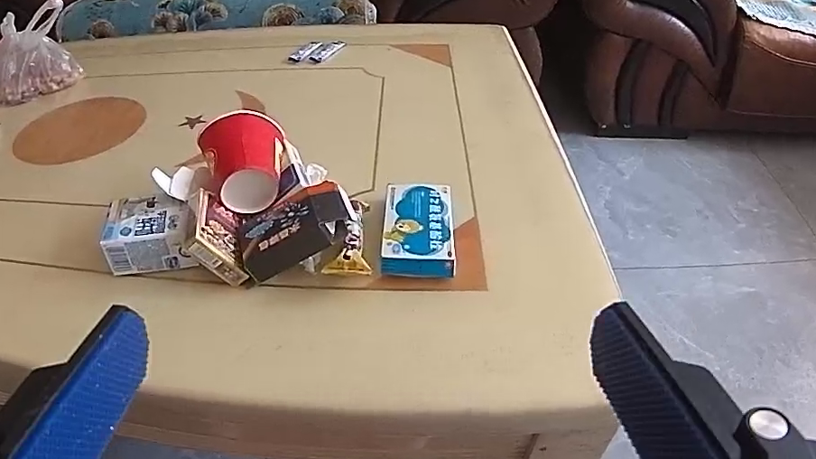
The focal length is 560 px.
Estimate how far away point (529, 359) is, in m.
0.37
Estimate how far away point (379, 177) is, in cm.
58.4
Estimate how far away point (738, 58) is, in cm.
128.8
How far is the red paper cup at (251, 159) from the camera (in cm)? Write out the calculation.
Real size ≈ 6.9 cm
Endpoints: (212, 172), (283, 150)
Size in the image = √((283 − 212)² + (172 − 150)²) = 74 px
Depth = focal length × real size ÷ size in the image = 560 × 6.9 ÷ 74 = 52.2 cm
